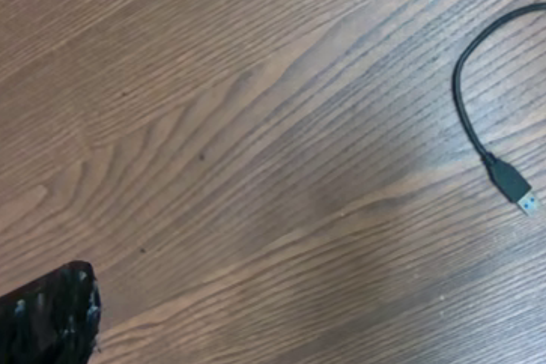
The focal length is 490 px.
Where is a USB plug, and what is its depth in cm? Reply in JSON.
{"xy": [507, 178], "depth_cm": 32.8}
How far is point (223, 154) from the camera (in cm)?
35.8
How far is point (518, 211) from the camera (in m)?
0.328
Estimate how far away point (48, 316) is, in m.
0.078
